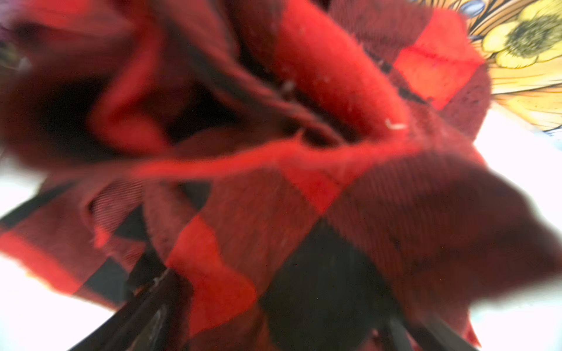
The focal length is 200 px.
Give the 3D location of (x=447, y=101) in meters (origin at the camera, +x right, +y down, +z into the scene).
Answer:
(0.086, -0.032, 0.097)

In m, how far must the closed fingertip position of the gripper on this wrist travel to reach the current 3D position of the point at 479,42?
0.26

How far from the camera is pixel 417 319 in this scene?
6.7 centimetres

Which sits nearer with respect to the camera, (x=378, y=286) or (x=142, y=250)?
(x=378, y=286)

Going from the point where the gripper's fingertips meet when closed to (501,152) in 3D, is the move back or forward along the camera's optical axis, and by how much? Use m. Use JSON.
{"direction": "forward", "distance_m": 0.104}

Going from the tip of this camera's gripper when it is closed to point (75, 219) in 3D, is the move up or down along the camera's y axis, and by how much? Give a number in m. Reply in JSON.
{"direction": "up", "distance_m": 0.027}

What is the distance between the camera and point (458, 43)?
9.0cm

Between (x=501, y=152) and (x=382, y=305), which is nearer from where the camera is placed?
(x=382, y=305)

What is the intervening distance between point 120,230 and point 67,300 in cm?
8.8

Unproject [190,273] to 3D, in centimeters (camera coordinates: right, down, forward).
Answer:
(-3.4, 3.9, 8.0)

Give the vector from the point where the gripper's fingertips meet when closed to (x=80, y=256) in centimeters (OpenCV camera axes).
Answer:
(-9.7, -1.0, 0.5)

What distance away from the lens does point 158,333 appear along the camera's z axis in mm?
80

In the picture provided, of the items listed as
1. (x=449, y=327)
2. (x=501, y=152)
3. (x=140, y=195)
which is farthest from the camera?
(x=501, y=152)

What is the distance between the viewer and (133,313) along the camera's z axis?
0.07m

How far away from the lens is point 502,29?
0.536ft

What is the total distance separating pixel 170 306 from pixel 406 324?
9.3cm

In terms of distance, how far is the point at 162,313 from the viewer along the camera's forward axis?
0.08m

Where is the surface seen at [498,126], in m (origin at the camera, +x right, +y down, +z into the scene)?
(0.226, -0.040, 0.199)

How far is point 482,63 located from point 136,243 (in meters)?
0.18

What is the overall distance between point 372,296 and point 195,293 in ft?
0.22

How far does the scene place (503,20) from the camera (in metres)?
0.16

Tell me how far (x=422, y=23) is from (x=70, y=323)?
0.25m

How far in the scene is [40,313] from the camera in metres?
0.12

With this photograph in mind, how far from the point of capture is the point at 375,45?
0.09 meters

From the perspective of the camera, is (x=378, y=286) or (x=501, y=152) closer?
(x=378, y=286)

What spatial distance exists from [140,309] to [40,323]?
117 mm

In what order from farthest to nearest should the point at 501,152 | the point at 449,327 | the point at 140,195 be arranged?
the point at 501,152 → the point at 140,195 → the point at 449,327
